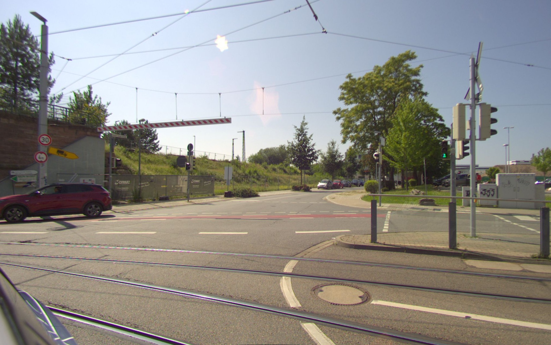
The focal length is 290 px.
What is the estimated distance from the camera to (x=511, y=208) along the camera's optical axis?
1307cm

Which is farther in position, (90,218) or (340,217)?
(90,218)

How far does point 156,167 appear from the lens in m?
36.0

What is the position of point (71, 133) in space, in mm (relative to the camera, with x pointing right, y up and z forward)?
(-14568, 2714, 20927)

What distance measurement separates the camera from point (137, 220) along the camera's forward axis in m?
11.4

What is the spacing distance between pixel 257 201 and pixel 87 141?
13.6m

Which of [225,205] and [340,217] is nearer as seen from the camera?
[340,217]

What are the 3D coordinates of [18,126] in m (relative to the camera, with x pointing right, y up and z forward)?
(-15.82, 2.72, 17.93)

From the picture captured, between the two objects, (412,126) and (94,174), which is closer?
(94,174)

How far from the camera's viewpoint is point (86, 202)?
42.3 feet

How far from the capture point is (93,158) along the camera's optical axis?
22.1 meters

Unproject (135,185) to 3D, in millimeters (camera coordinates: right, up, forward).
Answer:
(-9945, -1027, 21028)

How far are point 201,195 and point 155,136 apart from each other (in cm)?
4675

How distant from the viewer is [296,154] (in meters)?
39.2

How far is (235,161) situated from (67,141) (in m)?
46.9

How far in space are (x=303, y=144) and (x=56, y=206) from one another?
31.7 metres

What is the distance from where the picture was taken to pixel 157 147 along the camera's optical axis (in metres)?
65.7

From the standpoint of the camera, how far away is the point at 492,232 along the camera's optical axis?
7536mm

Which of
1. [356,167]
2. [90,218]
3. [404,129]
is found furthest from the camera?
[356,167]

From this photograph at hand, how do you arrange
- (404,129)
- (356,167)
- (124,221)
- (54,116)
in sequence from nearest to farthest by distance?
1. (124,221)
2. (54,116)
3. (404,129)
4. (356,167)

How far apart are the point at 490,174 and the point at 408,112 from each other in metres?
67.1

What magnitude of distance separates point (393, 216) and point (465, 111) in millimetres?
5877

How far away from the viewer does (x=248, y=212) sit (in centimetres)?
1378
